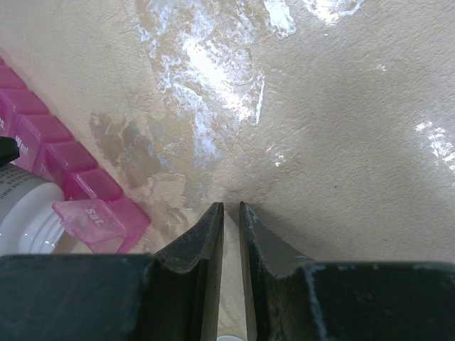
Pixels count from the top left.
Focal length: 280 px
Right or left: which direction should I push the pink pill-organiser strip seen at (98, 214) to widen its gap from the photo's centre line? Left.
If the hand sits mid-frame, which side of it, left or right, has more room to spare because of the bottle seen at (32, 229)? Right.
